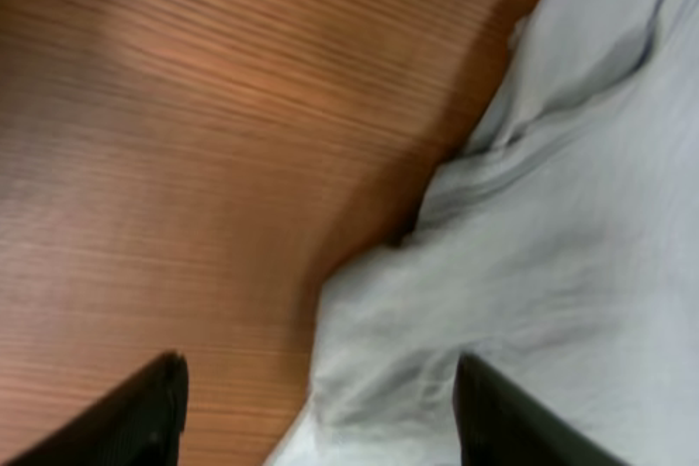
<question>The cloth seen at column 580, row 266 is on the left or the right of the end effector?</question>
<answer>right</answer>
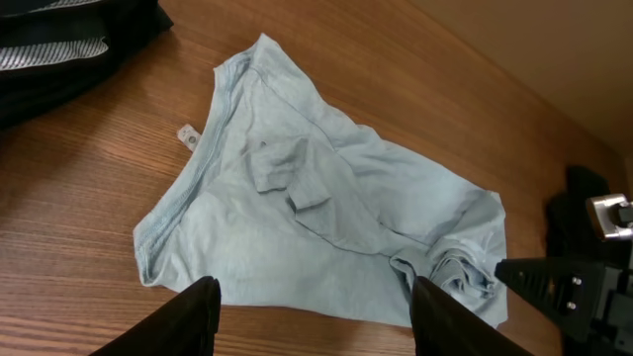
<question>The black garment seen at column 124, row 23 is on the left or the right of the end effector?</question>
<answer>left</answer>
